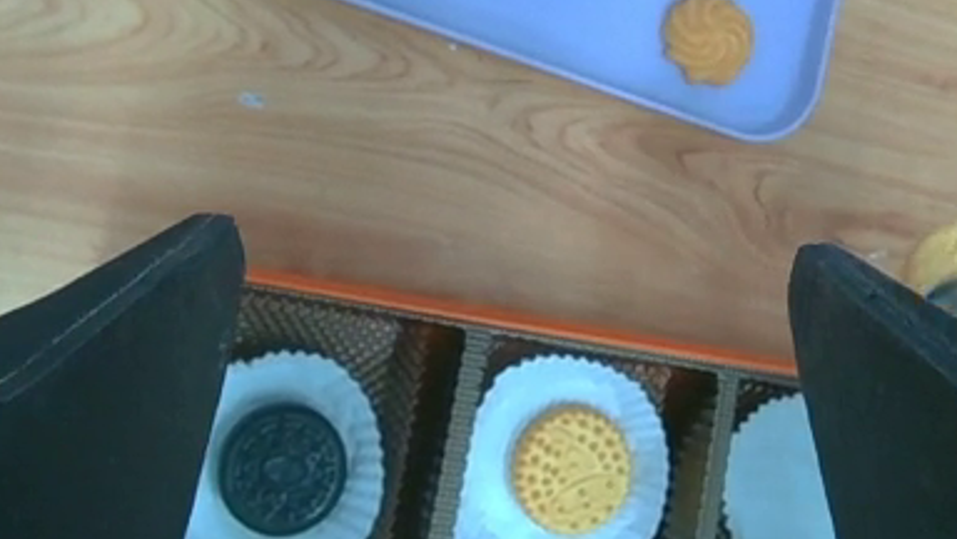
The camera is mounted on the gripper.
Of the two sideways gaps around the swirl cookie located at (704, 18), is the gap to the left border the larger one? yes
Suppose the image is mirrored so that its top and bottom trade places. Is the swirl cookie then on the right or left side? right
